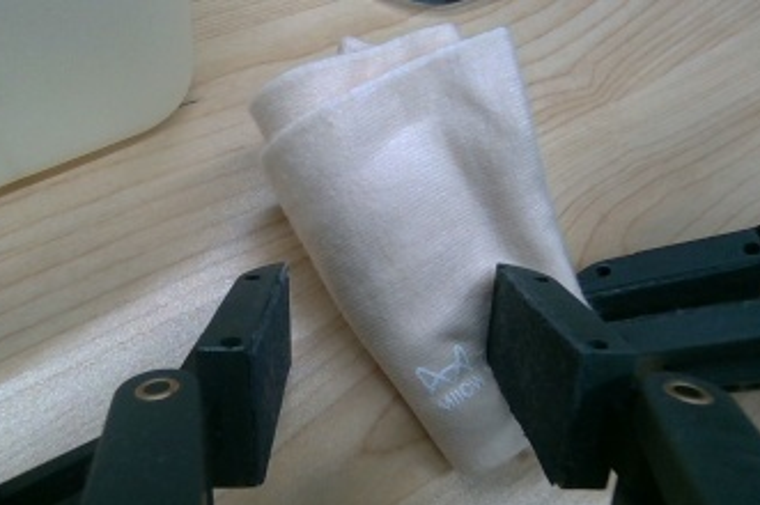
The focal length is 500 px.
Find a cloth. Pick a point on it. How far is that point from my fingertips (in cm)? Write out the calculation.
Where the fingertips would meet: at (390, 304), depth ~ 11.2 cm
Cloth: at (402, 166), depth ~ 9.7 cm
Forward = object depth - fingertip depth = 9.7 - 11.2 = -1.5 cm
Right of the fingertips ~ 0.1 cm
Down from the fingertips ~ -2.8 cm
Total distance = sqrt(forward**2 + right**2 + down**2) = sqrt((-1.5)**2 + 0.1**2 + (-2.8)**2) = 3.2 cm
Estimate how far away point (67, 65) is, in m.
0.102
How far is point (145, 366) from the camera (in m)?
0.107
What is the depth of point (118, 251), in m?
0.118
